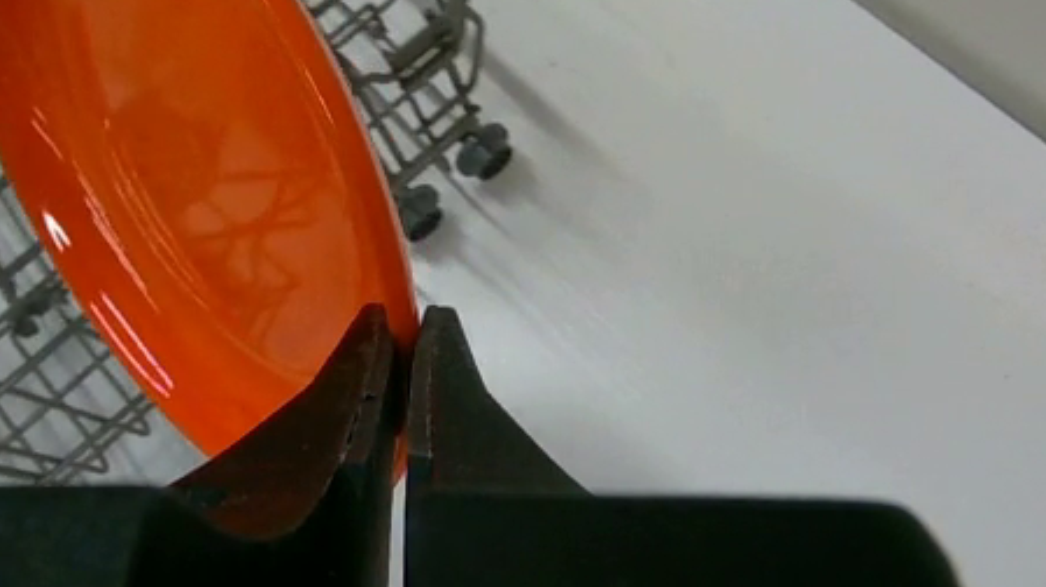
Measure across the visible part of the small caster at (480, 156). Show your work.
Real size ≈ 3.2 cm
Edge pixels: (465, 173), (506, 131)
Size in the image = √((506 − 465)² + (173 − 131)²) = 59 px
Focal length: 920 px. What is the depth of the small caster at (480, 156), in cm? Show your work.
Depth = focal length × real size ÷ size in the image = 920 × 3.2 ÷ 59 = 49.9 cm
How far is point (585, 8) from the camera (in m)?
0.569
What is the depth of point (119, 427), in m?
0.521
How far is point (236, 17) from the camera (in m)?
0.168
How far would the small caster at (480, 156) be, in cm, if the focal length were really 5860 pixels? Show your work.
Depth = focal length × real size ÷ size in the image = 5860 × 3.2 ÷ 59 = 317.8 cm
